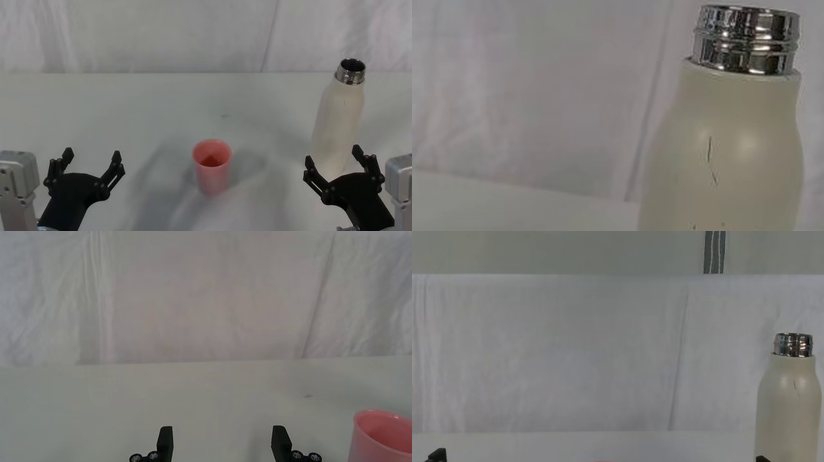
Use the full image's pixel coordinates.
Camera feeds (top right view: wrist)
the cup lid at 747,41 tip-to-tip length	4 centimeters.
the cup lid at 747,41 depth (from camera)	20 centimeters.
